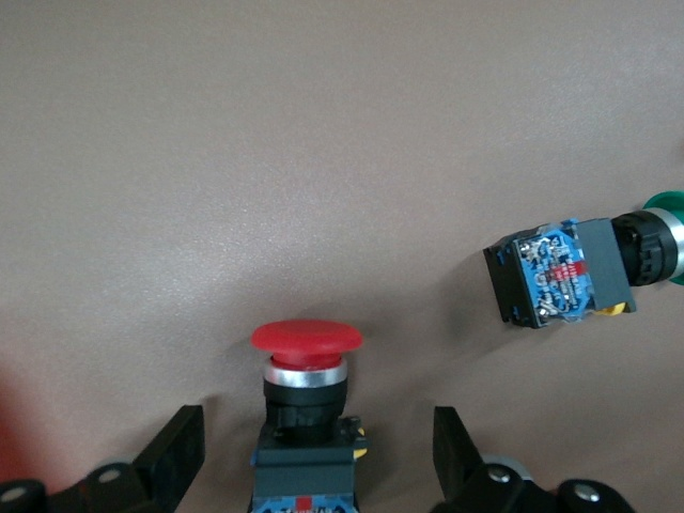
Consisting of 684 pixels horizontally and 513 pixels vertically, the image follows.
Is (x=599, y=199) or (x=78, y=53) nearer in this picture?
(x=78, y=53)

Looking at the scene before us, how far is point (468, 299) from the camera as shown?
174 mm

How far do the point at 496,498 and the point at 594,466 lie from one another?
0.11 m

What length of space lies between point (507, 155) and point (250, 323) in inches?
5.15

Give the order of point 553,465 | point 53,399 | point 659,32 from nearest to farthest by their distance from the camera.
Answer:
point 53,399, point 553,465, point 659,32

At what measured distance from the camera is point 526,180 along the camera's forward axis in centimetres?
18.2

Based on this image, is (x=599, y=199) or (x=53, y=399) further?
(x=599, y=199)

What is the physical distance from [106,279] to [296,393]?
0.09 metres

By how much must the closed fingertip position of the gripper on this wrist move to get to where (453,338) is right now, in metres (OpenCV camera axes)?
(0.055, -0.030, 0.008)

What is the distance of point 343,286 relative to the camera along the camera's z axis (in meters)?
0.17

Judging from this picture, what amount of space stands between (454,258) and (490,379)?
53mm

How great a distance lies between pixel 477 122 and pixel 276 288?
113mm

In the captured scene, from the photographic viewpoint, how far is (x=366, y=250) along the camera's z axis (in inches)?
6.72

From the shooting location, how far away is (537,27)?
0.623 feet

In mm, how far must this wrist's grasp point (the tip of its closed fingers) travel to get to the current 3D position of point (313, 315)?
40

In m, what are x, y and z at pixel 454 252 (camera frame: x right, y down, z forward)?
(0.046, -0.004, 0.175)

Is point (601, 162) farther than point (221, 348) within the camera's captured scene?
Yes

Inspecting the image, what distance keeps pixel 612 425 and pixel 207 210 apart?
194 mm

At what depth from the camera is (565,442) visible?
0.573 feet

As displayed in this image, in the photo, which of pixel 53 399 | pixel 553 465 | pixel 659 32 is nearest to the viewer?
pixel 53 399

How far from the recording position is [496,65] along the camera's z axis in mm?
185

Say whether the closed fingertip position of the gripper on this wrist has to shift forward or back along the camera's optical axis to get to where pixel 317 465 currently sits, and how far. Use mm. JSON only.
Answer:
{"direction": "back", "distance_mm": 30}

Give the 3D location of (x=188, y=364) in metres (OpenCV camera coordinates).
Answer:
(-0.061, 0.040, 0.160)

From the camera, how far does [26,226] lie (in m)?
0.16

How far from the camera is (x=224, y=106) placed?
169 mm

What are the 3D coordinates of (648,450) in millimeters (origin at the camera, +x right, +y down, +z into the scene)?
(131, 82, 178)

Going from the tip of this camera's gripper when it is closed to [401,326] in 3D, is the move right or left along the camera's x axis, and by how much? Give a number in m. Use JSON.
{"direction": "right", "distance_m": 0.033}
